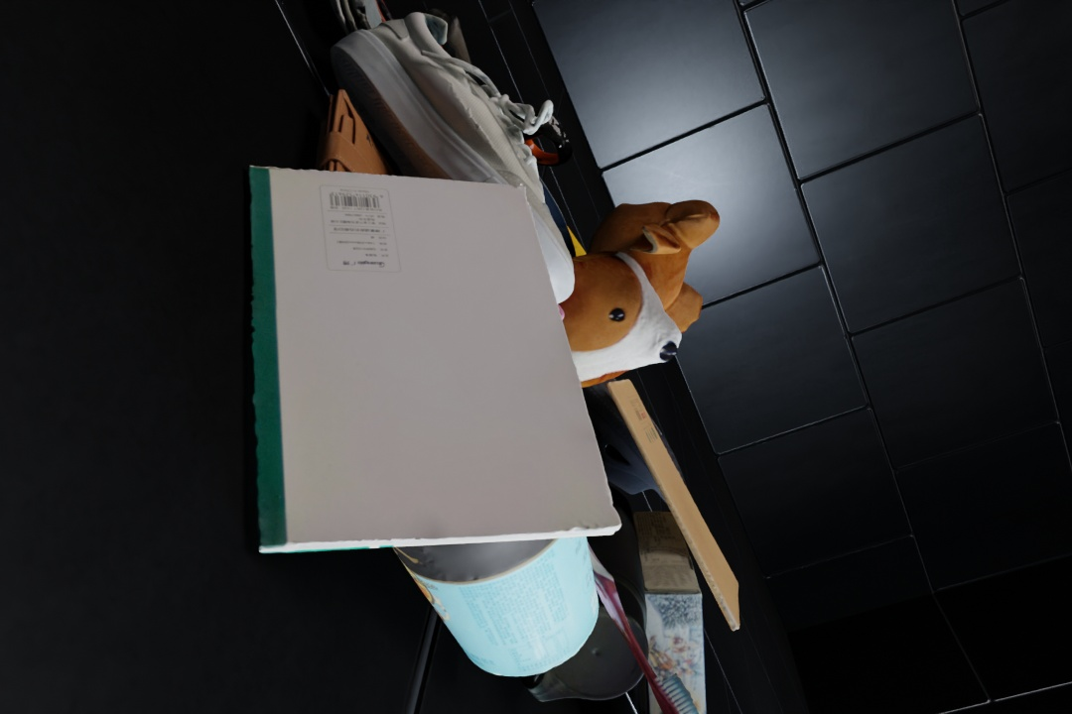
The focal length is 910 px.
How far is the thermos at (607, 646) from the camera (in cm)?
63.7
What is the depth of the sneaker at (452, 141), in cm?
60.7
